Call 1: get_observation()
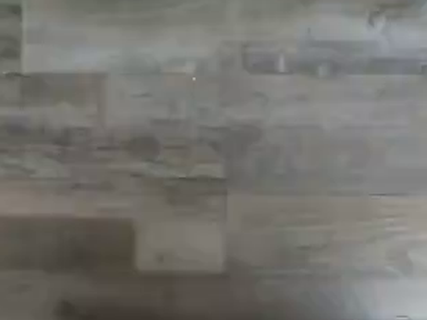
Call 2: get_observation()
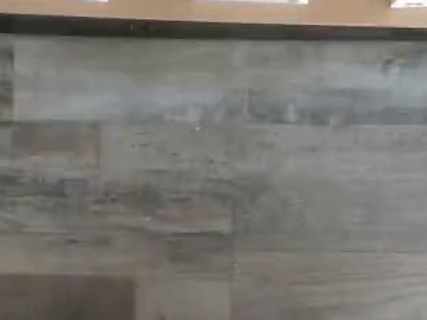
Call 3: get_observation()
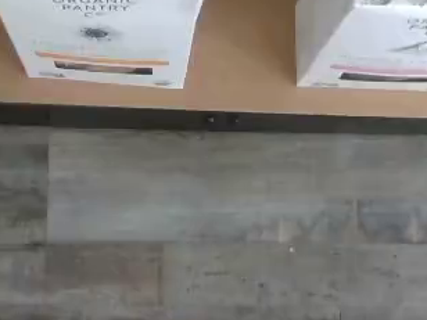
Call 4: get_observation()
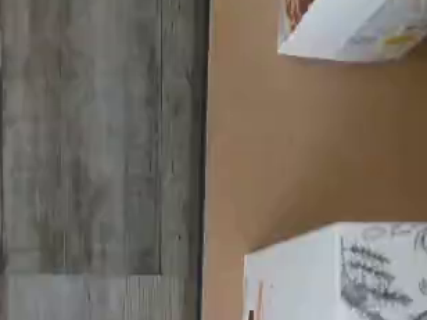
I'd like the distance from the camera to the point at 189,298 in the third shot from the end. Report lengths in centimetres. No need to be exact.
91 cm.
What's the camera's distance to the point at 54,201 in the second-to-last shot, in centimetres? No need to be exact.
The camera is 70 cm from the point at 54,201 in the second-to-last shot.
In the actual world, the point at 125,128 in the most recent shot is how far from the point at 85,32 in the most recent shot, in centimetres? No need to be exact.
Roughly 6 cm in a straight line.
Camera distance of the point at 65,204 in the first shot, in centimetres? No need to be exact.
About 99 cm.
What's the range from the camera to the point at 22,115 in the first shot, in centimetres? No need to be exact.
Depth: 100 cm.
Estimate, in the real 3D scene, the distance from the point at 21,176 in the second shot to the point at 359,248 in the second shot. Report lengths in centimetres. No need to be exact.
Roughly 38 cm in a straight line.
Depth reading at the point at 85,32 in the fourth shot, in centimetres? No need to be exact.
It's about 47 cm away.
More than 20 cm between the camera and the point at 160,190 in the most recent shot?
Yes
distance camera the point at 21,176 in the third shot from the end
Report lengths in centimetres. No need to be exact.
Maybe 92 cm.
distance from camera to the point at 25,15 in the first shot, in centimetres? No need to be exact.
I'd estimate 101 cm.
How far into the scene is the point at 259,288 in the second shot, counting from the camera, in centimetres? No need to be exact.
It's roughly 91 cm from the lens.
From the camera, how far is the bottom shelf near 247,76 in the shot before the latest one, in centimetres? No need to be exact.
The bottom shelf near 247,76 in the shot before the latest one sits about 66 cm away.
